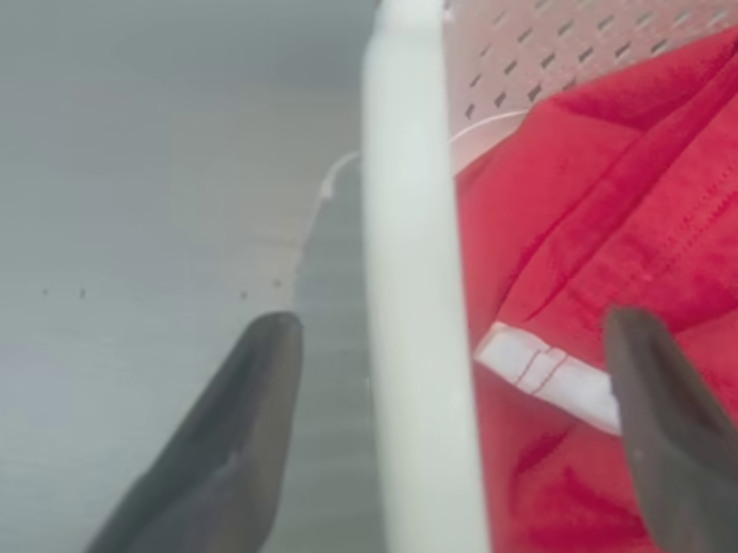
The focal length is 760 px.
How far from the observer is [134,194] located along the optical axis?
262mm

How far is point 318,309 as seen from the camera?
0.860 feet

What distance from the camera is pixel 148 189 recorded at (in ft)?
0.86

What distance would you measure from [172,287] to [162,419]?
0.04 m

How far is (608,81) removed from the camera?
21.9cm

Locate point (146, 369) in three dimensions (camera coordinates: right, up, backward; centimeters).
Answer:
(-7.1, -3.0, -25.6)

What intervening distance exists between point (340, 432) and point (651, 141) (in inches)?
5.31

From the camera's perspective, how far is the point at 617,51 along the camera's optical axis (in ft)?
0.71

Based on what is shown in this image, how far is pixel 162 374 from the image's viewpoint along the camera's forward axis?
257mm

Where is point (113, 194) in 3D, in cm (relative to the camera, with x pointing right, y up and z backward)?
(-8.3, 2.7, -26.1)

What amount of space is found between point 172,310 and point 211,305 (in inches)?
0.48

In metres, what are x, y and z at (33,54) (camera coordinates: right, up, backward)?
(-0.109, 0.073, -0.263)

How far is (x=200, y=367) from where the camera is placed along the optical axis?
258 millimetres

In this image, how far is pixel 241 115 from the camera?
10.60 inches

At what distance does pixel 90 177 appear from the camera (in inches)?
10.28
